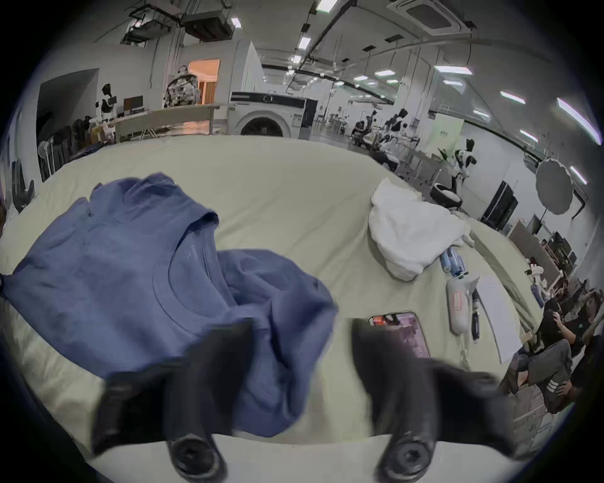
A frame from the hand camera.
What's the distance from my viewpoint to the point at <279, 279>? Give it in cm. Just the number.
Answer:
14.9
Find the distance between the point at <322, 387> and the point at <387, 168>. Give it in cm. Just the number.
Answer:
446.9
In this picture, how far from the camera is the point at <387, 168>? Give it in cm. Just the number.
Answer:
366.4
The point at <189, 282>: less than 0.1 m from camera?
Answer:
no
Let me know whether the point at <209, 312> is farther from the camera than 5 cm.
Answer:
yes
